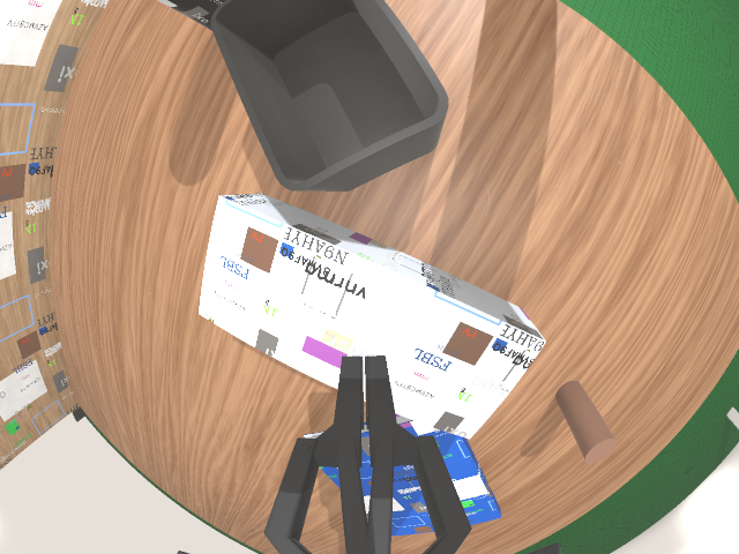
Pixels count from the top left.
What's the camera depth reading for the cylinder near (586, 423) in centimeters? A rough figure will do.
13

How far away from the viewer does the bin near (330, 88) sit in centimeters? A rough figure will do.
15

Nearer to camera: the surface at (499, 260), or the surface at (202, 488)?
surface at (499, 260)

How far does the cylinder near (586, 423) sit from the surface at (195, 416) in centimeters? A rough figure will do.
38

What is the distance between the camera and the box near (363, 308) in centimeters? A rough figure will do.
14

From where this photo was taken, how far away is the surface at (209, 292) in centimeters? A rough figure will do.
15

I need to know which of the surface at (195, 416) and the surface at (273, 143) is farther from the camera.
surface at (195, 416)

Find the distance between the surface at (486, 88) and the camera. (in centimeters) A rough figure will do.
14

